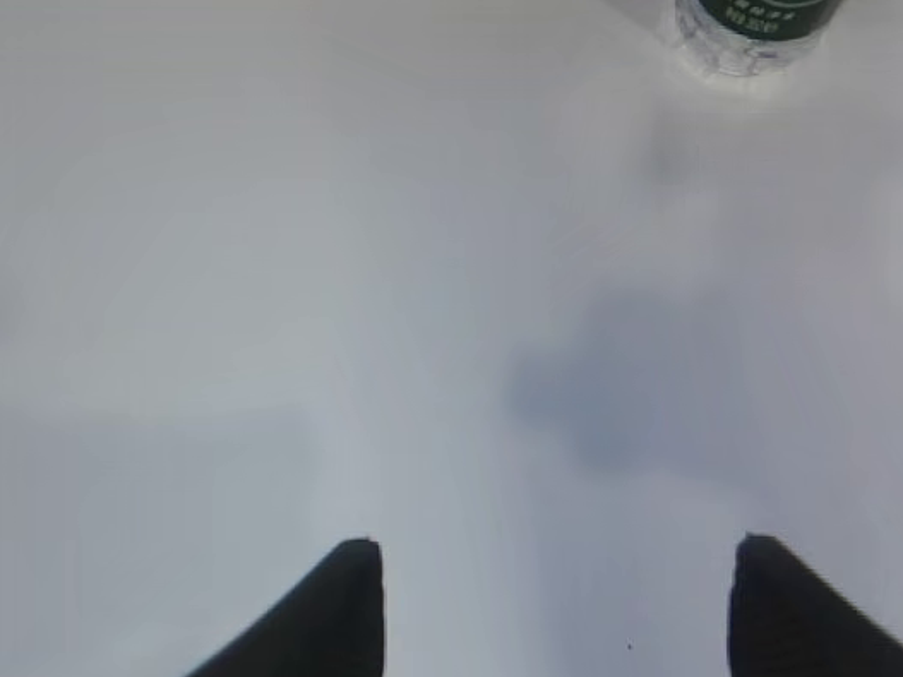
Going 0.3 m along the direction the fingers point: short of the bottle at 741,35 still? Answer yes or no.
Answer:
no
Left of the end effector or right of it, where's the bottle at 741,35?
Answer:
right
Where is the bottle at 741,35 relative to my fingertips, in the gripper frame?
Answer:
right: 0.067 m, up: 0.078 m, forward: 0.226 m
